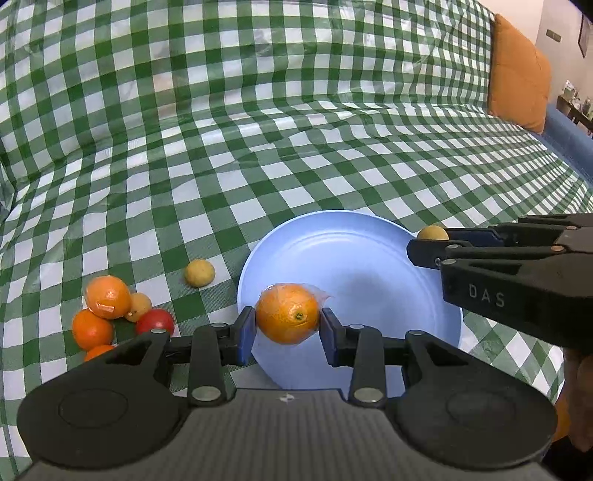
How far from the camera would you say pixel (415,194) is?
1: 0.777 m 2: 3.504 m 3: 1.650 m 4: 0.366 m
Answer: 4
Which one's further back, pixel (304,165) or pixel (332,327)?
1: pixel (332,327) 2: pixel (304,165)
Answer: 2
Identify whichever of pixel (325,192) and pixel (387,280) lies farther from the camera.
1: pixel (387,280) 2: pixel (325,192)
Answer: 2
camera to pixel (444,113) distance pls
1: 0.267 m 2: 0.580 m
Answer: 2
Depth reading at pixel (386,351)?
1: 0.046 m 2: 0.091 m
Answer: 2
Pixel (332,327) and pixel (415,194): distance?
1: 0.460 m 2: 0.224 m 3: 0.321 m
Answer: 3
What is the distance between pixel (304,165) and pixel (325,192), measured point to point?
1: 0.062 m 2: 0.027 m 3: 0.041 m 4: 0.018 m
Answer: 1
